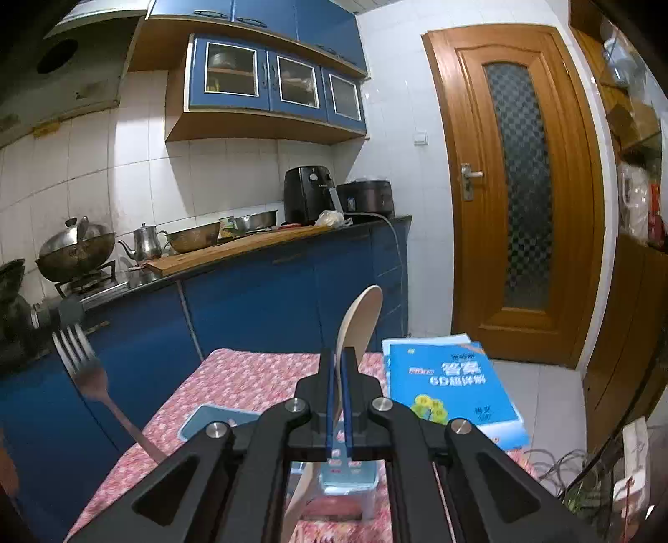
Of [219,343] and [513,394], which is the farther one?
[513,394]

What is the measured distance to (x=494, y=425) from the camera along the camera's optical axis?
0.870ft

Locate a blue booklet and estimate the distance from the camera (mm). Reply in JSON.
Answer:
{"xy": [451, 384], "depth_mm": 366}

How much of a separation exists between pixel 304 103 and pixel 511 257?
124.5cm

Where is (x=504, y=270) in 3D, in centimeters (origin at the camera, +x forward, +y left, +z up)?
(107.0, -84.0, 10.3)

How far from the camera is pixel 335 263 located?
99.7 centimetres

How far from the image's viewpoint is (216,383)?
438 millimetres

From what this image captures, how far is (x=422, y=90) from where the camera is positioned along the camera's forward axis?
1.052 meters

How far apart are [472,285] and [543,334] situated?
498mm

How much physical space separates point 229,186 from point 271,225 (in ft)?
1.087

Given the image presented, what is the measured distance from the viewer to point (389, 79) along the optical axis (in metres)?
1.134

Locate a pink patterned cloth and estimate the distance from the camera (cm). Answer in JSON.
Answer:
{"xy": [234, 384], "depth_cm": 43.6}

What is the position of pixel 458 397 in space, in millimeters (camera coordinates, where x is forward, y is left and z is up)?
(337, -190, -163)

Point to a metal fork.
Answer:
[89,372]

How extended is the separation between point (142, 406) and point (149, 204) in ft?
2.597

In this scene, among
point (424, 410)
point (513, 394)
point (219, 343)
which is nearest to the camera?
point (424, 410)

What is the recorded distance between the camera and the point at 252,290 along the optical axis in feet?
2.402

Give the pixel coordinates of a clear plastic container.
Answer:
[348, 480]

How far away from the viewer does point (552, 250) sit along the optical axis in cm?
89.8

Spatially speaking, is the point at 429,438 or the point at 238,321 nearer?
the point at 429,438

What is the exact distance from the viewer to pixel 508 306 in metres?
1.119
